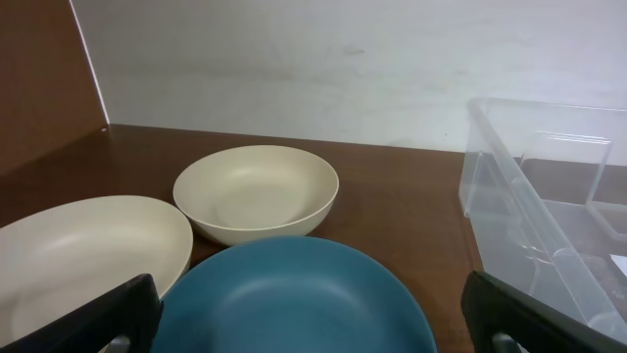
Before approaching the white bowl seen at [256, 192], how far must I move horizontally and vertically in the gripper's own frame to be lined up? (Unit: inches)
3.3 in to the left, 5.8 in down.

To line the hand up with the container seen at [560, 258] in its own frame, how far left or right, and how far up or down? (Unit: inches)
5.2 in to the right, 1.6 in down.

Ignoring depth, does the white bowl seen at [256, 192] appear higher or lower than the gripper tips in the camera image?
Higher.

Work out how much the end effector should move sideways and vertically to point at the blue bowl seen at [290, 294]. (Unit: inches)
0.9 in to the left, 6.0 in down.

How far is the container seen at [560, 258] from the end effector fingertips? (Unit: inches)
~5.9 in.

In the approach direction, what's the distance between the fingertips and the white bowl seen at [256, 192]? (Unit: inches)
~13.0 in.

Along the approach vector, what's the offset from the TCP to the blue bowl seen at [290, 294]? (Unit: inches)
~5.7 in.

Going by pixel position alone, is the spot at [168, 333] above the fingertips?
No.

